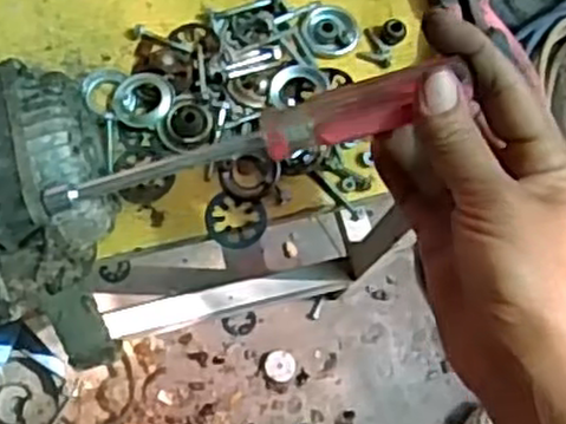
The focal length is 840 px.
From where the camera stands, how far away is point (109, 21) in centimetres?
46.4

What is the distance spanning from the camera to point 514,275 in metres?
0.306

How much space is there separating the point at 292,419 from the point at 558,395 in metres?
0.557

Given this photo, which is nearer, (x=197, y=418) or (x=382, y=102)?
(x=382, y=102)

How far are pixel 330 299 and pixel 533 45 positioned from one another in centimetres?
37.8

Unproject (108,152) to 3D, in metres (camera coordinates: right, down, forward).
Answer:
(-0.093, -0.031, 0.439)

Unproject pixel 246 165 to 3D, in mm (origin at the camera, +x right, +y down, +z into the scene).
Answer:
(-20, -25, 449)

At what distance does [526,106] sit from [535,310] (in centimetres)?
8.3

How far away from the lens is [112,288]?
857mm

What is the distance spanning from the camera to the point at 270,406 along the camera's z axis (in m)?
0.841

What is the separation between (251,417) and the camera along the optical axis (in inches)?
32.83

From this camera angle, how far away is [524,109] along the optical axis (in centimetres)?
33.9

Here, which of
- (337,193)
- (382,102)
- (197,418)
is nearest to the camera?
(382,102)

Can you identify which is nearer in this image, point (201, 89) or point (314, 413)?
point (201, 89)

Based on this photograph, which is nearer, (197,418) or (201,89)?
(201,89)

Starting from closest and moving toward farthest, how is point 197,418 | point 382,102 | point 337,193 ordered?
point 382,102 → point 337,193 → point 197,418

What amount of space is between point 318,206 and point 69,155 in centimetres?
15.0

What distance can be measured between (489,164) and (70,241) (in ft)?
0.600

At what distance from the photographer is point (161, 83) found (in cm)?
44.7

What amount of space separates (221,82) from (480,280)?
199mm

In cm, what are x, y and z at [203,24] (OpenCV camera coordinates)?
(-4.5, -10.7, 47.1)

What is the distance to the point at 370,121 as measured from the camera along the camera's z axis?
0.341m

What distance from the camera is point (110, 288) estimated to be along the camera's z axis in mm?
856
